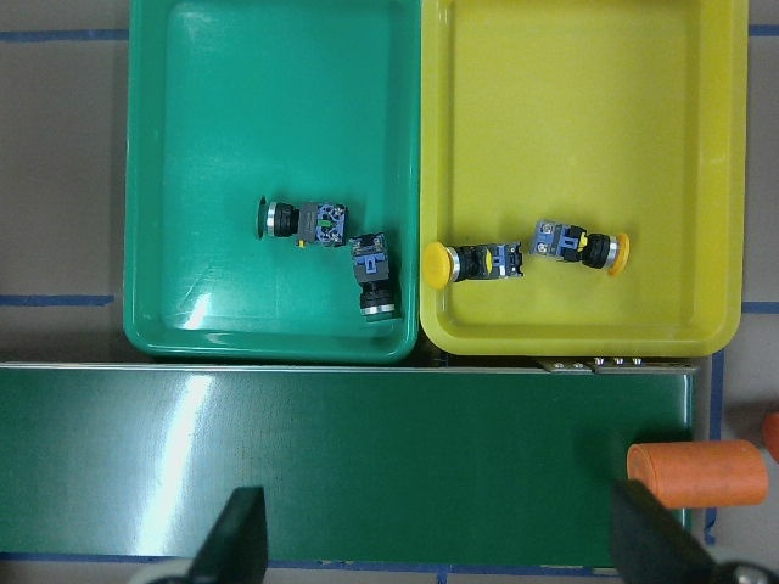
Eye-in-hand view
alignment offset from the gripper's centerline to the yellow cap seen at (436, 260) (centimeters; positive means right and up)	(+2.2, +5.0)
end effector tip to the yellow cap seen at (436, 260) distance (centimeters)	29.8
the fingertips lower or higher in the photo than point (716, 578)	higher
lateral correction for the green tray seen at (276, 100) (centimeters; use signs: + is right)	-11.4
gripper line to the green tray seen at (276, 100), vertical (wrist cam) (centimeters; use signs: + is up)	+18.8
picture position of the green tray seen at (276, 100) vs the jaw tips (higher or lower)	higher
